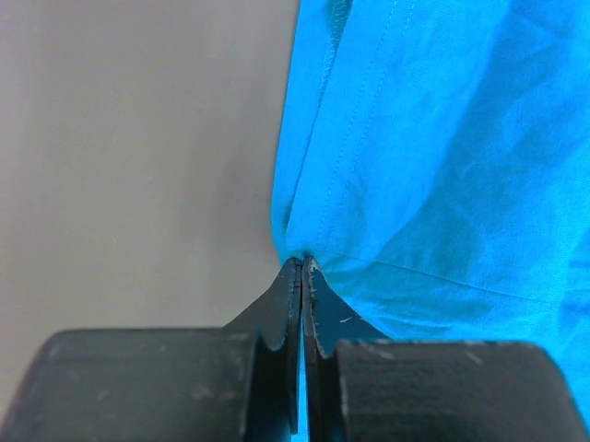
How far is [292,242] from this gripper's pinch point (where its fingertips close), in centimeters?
1.1

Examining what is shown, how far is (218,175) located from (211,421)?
0.124 meters

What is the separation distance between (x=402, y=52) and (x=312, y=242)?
0.082m

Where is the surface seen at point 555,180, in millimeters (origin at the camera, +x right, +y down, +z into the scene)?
(106, -17, 147)

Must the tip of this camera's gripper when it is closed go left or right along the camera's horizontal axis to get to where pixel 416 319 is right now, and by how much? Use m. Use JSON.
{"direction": "right", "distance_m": 0.049}

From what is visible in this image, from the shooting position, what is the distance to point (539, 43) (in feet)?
0.451

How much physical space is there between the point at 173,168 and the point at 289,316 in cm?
8.8

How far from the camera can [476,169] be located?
0.485 feet

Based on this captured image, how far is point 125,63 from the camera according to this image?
138 millimetres

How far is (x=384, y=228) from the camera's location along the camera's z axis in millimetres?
152

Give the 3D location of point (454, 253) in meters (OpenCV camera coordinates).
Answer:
(0.065, 0.014, 0.151)

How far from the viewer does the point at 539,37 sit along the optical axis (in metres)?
0.137

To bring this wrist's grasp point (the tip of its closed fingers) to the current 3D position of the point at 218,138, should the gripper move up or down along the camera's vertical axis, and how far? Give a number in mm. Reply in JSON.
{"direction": "up", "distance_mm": 52}

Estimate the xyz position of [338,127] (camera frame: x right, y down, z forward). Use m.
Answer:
(0.016, -0.037, 0.143)

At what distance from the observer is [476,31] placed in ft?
0.454

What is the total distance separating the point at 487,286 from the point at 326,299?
92 millimetres

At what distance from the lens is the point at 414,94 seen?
0.142m

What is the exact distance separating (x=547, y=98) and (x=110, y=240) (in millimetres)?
186

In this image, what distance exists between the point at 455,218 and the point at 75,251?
160 mm

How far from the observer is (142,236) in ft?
0.488

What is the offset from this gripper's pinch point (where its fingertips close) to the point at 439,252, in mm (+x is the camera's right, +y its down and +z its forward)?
(58, -6, 2)

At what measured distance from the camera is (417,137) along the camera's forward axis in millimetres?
146
